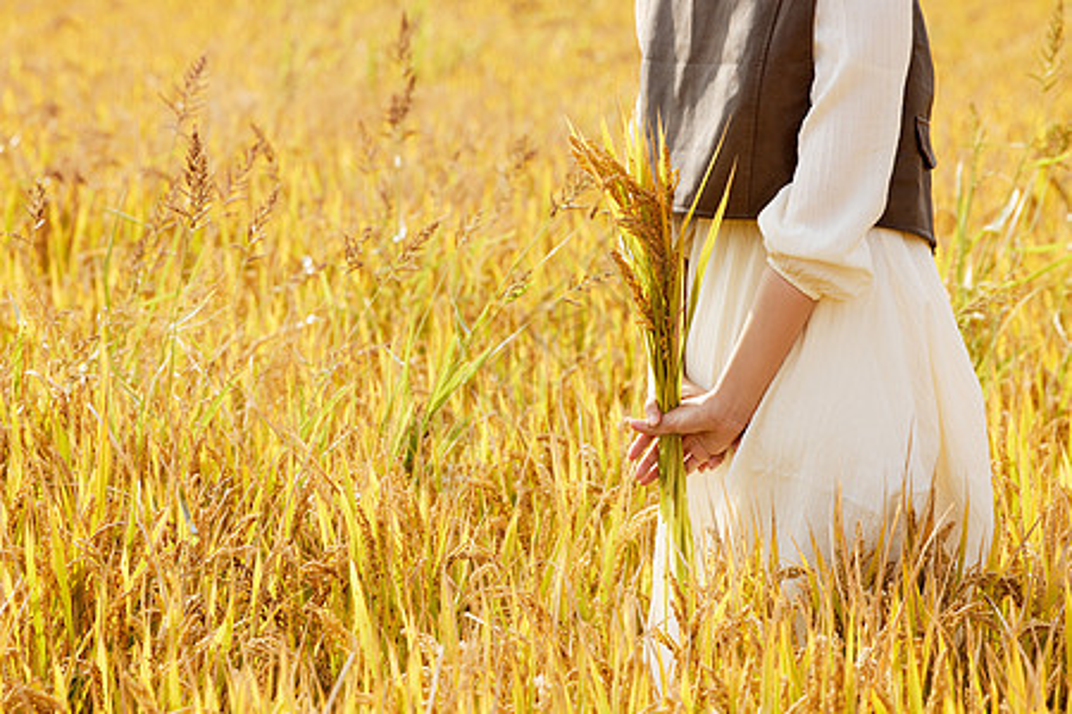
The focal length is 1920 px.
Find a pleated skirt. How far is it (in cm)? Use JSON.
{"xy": [839, 417], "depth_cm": 244.7}
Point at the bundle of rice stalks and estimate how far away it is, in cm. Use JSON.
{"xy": [656, 282], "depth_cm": 245.3}
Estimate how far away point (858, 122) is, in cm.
231.9
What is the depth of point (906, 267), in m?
2.458
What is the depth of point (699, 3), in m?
2.494
